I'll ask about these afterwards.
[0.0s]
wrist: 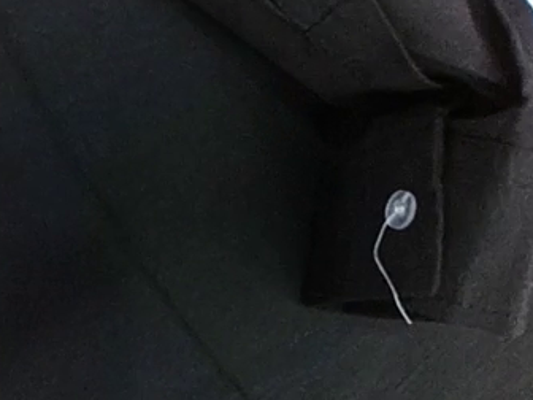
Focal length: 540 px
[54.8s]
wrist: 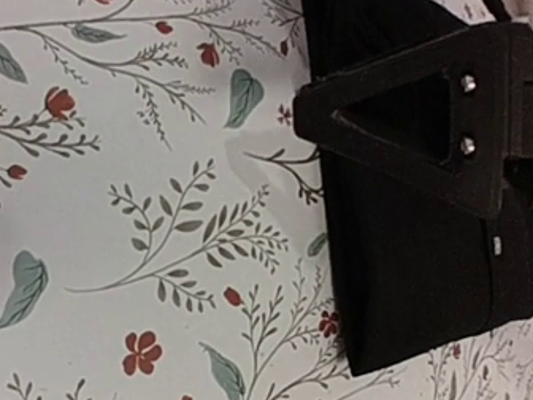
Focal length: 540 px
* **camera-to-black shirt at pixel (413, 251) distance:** 30.9 cm
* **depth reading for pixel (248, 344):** 21.9 cm
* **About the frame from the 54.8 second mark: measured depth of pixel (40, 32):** 17.6 cm
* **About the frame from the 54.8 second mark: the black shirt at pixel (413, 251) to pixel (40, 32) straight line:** 23.1 cm
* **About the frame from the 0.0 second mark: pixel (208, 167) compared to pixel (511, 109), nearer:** Pixel (511, 109)
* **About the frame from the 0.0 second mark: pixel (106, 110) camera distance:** 16.5 cm
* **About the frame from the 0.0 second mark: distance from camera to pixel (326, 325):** 19.9 cm
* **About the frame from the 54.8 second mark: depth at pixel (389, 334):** 28.4 cm
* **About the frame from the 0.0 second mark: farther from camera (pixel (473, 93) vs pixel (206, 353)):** Pixel (206, 353)
